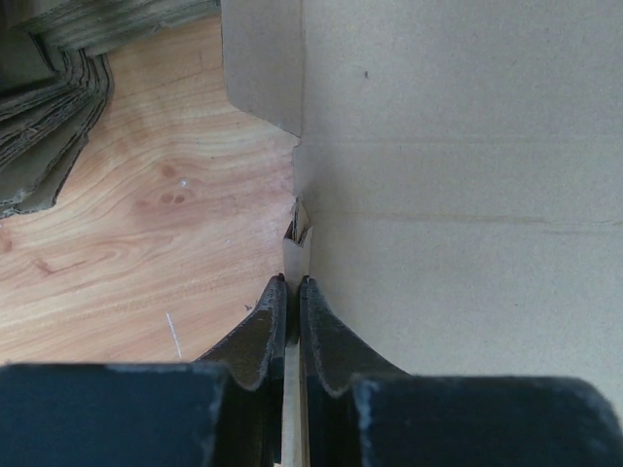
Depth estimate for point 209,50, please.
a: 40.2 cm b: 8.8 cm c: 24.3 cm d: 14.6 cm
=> d: 14.6 cm
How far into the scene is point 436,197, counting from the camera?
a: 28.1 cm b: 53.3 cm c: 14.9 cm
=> c: 14.9 cm
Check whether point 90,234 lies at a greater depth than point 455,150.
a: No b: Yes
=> b: Yes
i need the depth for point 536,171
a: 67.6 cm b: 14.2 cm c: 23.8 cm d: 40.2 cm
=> b: 14.2 cm
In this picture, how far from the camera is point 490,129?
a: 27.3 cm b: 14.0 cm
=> b: 14.0 cm
